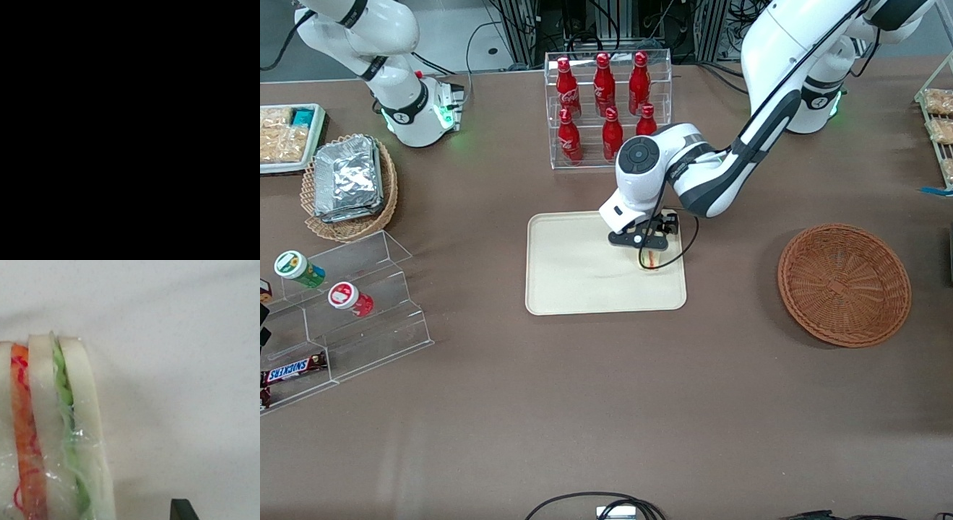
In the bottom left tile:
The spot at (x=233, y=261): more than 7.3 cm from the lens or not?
Yes.

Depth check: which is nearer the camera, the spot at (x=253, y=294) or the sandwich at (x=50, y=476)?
The sandwich at (x=50, y=476), by the look of it.

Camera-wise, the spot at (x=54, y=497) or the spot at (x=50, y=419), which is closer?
That's the spot at (x=54, y=497).

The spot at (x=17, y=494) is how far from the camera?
Roughly 13.1 cm.

